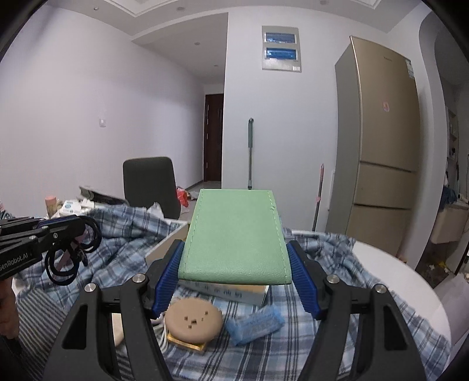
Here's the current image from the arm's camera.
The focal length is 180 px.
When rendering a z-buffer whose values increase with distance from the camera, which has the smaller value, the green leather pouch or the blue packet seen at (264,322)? the green leather pouch
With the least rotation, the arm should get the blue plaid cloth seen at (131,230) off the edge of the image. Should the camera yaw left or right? right
